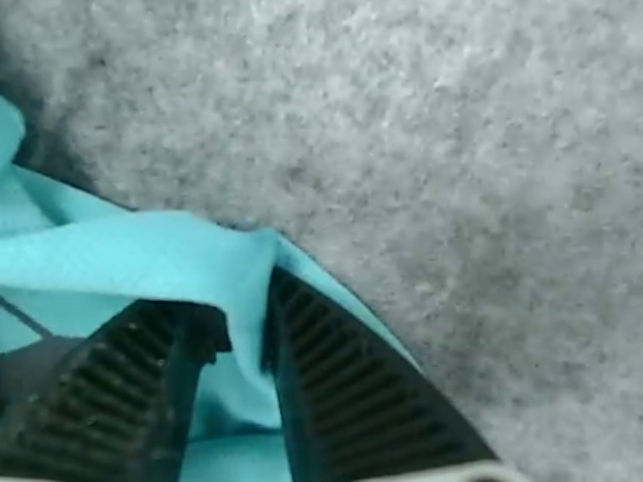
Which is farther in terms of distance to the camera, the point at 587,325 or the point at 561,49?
the point at 587,325

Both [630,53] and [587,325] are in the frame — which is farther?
[587,325]

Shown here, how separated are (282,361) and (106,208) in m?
0.04

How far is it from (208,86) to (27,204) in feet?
0.12

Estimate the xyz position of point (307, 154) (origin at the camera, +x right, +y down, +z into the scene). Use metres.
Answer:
(-0.002, -0.015, 0.116)

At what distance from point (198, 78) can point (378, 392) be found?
58mm

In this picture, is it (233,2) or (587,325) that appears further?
(587,325)

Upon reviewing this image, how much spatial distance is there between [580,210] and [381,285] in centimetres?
3.7

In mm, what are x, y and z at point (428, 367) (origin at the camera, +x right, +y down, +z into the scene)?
(21, 25, 135)

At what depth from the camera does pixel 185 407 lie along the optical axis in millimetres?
106

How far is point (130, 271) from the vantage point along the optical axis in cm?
10.8

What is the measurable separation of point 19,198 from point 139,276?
2.3cm

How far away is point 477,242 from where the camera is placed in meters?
0.12

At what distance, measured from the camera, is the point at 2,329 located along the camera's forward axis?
0.392ft

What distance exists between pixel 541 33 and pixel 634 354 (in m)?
0.07

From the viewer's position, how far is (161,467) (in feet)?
0.31

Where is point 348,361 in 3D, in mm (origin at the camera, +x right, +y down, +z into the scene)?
(4, 18, 104)

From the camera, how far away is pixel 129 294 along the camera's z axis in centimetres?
10.9

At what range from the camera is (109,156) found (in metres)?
0.12

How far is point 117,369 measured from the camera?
3.92 inches

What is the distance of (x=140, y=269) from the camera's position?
108 mm
